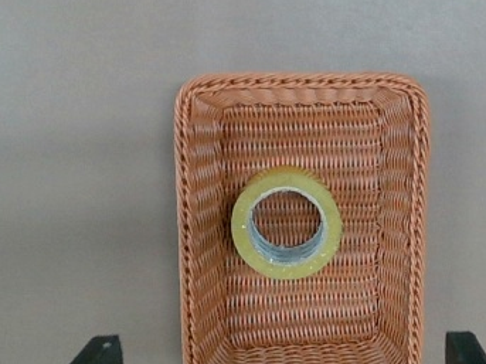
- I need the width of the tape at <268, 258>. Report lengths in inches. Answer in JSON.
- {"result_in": 4.5}
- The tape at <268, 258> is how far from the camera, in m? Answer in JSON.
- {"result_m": 0.556}
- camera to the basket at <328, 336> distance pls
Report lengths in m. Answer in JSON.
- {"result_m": 0.611}
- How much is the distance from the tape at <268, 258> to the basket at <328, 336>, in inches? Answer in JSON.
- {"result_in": 5.0}
